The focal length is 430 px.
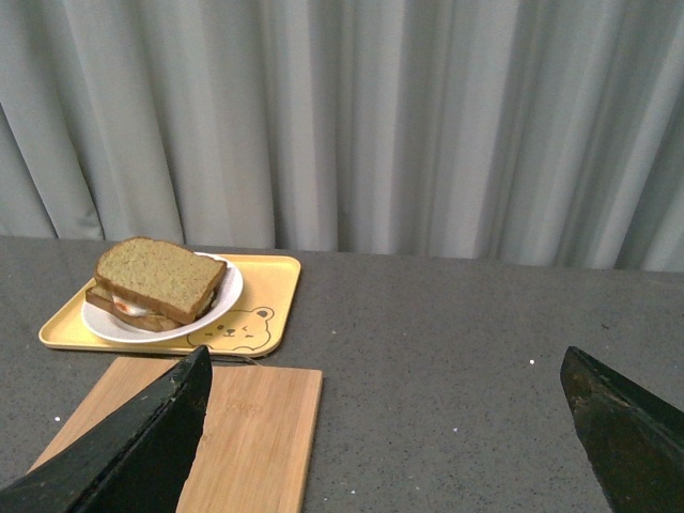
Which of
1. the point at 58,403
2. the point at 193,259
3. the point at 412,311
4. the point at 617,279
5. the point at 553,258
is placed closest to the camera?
the point at 58,403

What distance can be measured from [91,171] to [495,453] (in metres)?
0.723

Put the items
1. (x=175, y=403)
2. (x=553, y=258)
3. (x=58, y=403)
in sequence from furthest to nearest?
1. (x=553, y=258)
2. (x=58, y=403)
3. (x=175, y=403)

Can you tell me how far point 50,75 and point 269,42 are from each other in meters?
0.334

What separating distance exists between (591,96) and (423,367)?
43.0cm

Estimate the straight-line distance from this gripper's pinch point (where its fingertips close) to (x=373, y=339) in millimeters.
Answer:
440

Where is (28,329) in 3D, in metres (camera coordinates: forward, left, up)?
(0.558, 0.416, -0.090)

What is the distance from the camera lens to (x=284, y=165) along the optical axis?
68.3cm

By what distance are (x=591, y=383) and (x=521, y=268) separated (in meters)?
0.642

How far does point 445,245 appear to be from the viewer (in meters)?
0.727

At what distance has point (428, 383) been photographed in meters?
0.469

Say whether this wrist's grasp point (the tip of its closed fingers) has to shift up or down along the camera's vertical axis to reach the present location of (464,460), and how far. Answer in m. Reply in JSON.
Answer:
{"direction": "down", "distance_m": 0.160}

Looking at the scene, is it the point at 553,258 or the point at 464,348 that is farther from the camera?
the point at 553,258

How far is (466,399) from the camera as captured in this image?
1.477 feet

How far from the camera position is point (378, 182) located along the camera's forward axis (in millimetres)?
680

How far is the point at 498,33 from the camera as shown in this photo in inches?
21.53

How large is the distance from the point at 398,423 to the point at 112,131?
0.570 metres

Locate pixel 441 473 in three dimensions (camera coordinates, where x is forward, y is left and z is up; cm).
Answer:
(37.7, -8.8, -18.9)

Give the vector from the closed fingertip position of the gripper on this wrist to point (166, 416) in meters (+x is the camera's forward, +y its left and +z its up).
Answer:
(-0.023, 0.040, -0.006)

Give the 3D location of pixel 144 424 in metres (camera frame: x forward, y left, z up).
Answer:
(0.072, 0.034, -0.028)

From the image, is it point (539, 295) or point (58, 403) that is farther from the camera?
point (539, 295)

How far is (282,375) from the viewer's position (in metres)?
0.459

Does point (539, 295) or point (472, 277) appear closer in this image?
point (539, 295)

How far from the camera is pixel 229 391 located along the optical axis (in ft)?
1.447

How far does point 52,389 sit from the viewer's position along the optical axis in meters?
0.466

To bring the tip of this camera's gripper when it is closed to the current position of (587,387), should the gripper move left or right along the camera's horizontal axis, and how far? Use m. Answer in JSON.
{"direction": "right", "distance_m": 0.044}

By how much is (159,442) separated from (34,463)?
41.9 centimetres
